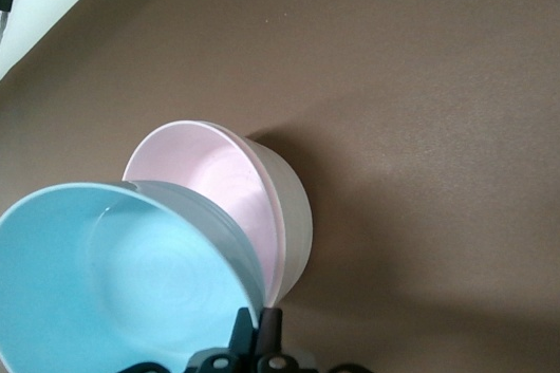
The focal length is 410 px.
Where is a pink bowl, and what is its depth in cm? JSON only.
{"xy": [240, 174], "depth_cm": 24.3}
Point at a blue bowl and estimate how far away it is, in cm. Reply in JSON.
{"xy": [107, 278], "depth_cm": 19.3}
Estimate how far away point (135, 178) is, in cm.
23.9
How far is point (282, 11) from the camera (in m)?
0.246
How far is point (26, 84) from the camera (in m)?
0.449
